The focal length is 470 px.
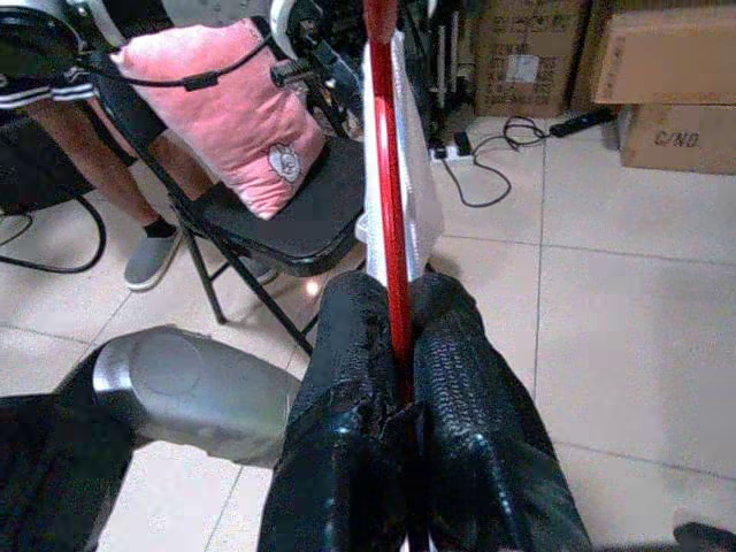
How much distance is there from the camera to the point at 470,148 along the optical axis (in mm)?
1484

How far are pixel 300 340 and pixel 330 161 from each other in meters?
0.387

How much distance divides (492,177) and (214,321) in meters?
0.909

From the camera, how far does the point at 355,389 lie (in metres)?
0.061

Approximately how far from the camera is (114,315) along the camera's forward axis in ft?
4.379

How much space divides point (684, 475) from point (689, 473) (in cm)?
1.0

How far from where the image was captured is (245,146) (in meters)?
0.865

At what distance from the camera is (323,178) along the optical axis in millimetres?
960

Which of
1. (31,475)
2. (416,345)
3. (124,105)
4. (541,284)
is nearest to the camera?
(416,345)

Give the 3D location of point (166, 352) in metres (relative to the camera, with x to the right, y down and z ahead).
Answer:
(-0.155, 0.062, 0.343)

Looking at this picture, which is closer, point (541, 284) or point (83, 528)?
point (83, 528)

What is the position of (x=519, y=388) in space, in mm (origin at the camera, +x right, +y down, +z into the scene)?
(20, 17, 66)

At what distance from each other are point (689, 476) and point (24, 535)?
99.4 cm

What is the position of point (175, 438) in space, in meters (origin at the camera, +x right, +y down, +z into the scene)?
(-0.152, 0.130, 0.352)

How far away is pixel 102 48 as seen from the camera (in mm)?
340

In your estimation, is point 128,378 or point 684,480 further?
point 684,480

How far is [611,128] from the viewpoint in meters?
1.501

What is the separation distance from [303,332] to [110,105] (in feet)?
1.808

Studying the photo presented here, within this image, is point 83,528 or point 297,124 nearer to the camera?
point 83,528

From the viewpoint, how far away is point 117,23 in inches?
12.97

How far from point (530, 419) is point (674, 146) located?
1.514 m

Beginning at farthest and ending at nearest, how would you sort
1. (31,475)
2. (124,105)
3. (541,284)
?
(541,284) > (124,105) > (31,475)

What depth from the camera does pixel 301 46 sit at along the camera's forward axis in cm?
30.5
